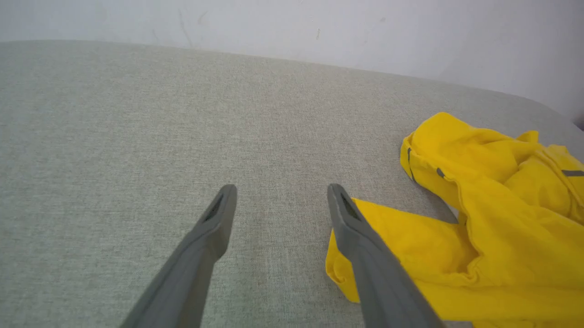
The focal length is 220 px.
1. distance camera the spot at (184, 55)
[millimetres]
304 mm.
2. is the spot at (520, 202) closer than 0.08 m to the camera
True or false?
False.
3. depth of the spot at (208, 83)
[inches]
9.9 in.
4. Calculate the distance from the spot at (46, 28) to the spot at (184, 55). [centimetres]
35.5 cm.
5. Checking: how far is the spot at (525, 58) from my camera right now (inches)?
21.3 in.
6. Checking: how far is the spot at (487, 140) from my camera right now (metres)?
0.215 m.
